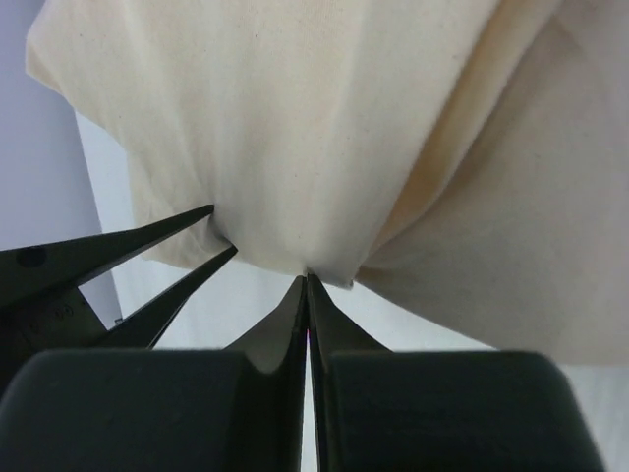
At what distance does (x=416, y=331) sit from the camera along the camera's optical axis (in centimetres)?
18.3

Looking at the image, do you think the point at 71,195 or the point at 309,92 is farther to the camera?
the point at 71,195

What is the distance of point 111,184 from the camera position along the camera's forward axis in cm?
53.0

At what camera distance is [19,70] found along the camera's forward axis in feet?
1.846

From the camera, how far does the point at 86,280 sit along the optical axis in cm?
15.0

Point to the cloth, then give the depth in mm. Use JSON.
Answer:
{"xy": [295, 118], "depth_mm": 145}

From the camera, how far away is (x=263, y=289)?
28.2 centimetres

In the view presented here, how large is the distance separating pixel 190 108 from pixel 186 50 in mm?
26

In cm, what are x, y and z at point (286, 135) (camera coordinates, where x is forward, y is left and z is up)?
(15.2, 0.9, 4.0)

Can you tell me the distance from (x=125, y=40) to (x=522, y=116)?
0.623ft

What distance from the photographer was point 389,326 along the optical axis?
196 mm

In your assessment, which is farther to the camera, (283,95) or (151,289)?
(151,289)

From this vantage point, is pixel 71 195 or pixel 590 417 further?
pixel 71 195

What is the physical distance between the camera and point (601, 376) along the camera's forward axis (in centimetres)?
12.6

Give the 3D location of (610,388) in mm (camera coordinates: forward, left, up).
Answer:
(126, -101, -52)

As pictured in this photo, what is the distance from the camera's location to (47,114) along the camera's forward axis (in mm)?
595

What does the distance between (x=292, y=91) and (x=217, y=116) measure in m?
0.051

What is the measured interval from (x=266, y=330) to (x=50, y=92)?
2.238ft
